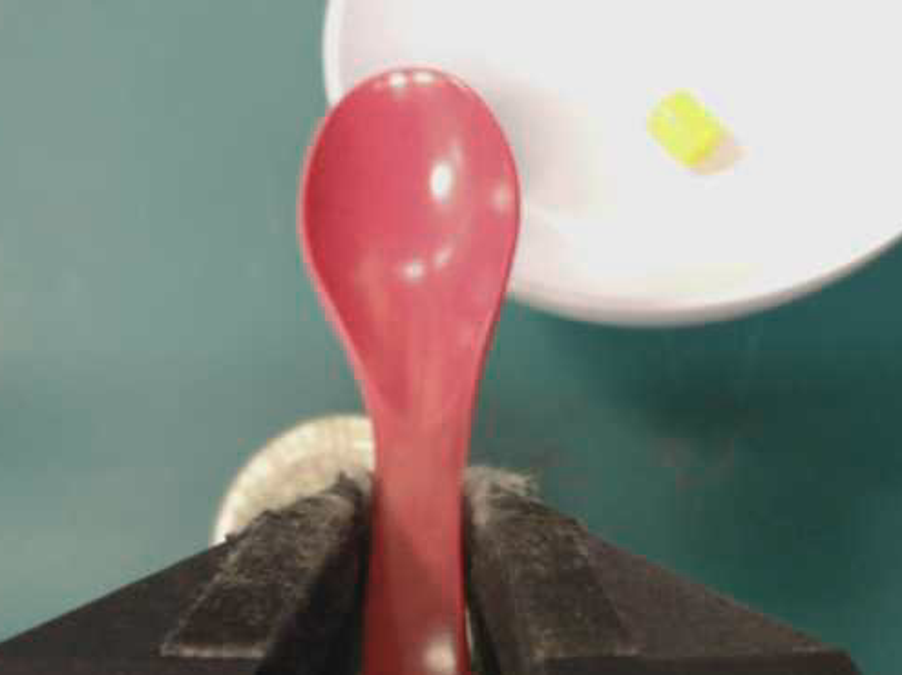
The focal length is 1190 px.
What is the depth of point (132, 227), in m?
0.35
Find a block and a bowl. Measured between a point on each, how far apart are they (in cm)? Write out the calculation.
Block: pixel (683, 124), depth: about 30.0 cm
Bowl: pixel (771, 165), depth: about 30.4 cm
Difference in the image plane: about 2.5 cm
Depth difference = 30.4 - 30.0 = 0.4 cm
Straight-line distance = sqrt(difference in the image plane^2 + depth difference^2) = sqrt(2.5^2 + 0.4^2) = 2.5 cm
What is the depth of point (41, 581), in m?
0.32
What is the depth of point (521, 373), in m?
0.31
